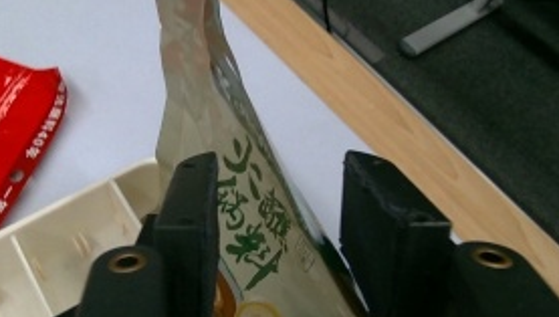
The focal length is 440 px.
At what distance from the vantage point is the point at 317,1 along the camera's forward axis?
1438mm

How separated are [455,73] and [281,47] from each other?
1185mm

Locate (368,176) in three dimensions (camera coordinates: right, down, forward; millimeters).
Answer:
(18, 4, 90)

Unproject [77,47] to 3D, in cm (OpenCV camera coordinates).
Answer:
(-14.6, -8.0, 30.5)

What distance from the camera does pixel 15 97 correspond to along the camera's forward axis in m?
0.27

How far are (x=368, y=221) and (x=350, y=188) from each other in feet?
0.04

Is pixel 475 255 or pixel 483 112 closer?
pixel 475 255

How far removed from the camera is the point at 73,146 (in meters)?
0.27

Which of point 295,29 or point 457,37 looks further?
point 457,37

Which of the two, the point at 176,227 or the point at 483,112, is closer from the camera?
the point at 176,227

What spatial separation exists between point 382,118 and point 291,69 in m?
0.08

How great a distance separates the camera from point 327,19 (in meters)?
1.40

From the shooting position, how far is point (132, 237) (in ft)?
0.80

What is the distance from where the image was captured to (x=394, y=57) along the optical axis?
1.38 meters

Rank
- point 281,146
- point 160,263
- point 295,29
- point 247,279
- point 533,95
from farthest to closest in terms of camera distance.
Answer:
point 533,95 > point 295,29 > point 281,146 > point 247,279 > point 160,263

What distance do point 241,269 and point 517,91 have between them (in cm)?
152.3

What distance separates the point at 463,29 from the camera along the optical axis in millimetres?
1501

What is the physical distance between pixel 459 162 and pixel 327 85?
0.401 feet

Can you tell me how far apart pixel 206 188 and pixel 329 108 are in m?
0.28

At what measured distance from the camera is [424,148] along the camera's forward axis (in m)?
0.36

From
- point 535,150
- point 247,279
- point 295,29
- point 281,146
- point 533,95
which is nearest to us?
point 247,279

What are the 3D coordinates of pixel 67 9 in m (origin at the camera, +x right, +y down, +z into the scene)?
(-0.161, -0.114, 0.319)

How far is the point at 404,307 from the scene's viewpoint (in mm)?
78
